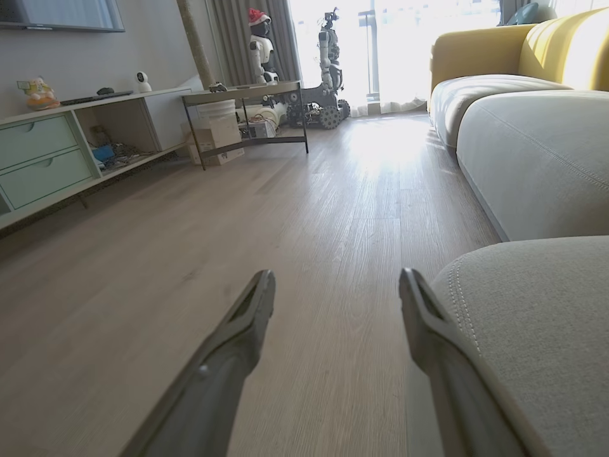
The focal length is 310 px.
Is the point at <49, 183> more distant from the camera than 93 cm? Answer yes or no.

Yes.

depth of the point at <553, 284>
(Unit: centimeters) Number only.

22.7

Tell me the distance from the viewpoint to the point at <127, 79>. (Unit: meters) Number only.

2.181

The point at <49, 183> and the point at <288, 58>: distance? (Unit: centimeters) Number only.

254.3

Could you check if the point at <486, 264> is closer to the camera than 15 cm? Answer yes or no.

No.

